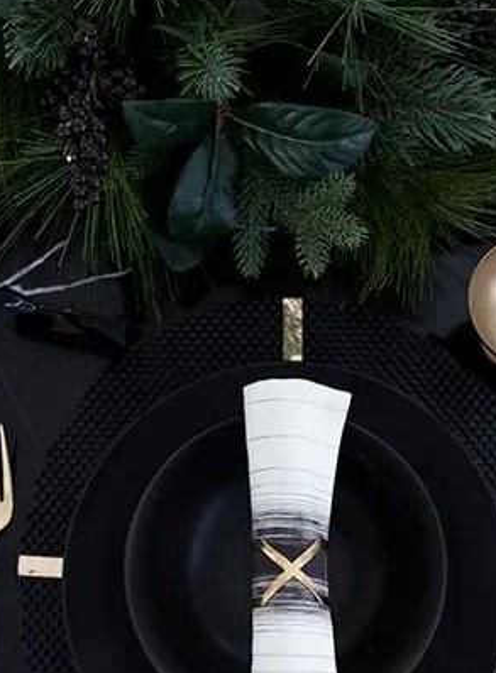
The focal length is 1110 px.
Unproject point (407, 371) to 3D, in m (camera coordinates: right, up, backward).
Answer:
(0.09, -0.02, -0.59)

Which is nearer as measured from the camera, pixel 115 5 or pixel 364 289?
pixel 115 5

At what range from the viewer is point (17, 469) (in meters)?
0.59

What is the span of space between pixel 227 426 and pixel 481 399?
139mm

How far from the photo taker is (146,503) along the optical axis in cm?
55

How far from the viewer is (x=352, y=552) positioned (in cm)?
57

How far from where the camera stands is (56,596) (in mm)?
579

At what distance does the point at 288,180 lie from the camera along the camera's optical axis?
0.51 metres

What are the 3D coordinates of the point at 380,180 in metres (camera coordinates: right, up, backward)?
(0.06, 0.08, -0.54)

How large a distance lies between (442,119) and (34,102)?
0.20m

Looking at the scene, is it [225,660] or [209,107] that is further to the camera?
[225,660]

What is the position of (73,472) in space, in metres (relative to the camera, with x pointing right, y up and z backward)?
(-0.09, -0.07, -0.59)

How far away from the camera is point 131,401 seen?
0.60 meters

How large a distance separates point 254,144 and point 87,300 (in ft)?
0.56

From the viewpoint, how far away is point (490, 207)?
0.60 meters

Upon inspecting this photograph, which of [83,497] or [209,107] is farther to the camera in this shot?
[83,497]

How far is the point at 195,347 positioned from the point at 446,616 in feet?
0.63

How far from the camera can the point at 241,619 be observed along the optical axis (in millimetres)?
573

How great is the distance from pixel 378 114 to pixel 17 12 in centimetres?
16

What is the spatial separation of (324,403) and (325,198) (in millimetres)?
96

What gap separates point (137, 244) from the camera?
562 mm
